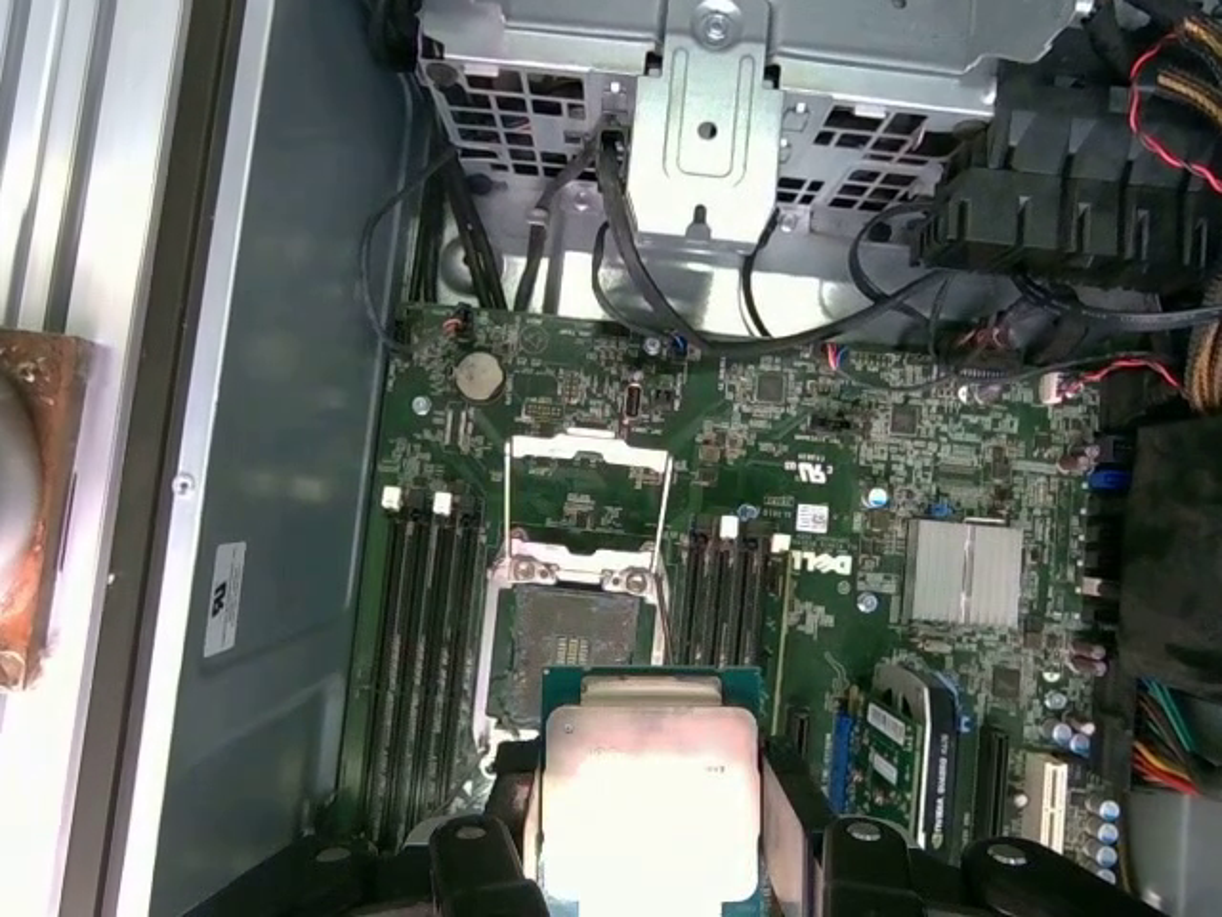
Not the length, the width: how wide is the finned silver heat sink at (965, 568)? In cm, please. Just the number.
4.5

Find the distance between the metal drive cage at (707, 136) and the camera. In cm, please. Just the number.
24.7

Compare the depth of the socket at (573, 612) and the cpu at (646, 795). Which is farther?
socket

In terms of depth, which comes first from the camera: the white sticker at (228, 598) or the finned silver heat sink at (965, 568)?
white sticker

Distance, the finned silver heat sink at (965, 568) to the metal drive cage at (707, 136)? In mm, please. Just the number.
197

